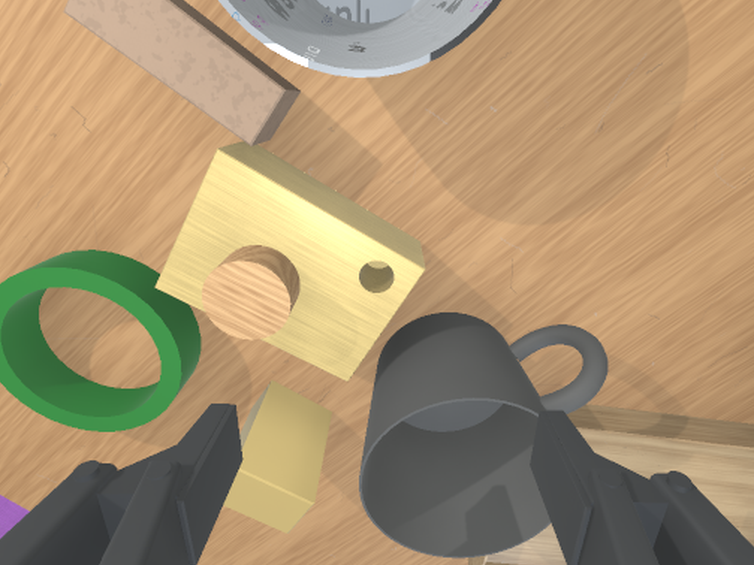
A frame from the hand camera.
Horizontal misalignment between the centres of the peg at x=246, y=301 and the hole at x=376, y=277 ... 5 cm
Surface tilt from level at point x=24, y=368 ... 90 degrees
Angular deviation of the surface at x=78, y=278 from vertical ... 89 degrees
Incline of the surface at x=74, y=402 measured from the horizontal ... 90 degrees
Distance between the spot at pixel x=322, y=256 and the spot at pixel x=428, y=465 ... 14 cm
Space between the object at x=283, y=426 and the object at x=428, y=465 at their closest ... 3 cm
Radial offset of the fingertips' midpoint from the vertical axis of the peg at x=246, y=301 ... 6 cm
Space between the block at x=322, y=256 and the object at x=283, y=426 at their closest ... 5 cm
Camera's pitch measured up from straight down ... 24 degrees
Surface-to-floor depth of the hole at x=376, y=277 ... 3 cm
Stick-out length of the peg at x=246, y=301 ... 2 cm
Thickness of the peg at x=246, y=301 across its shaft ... 3 cm
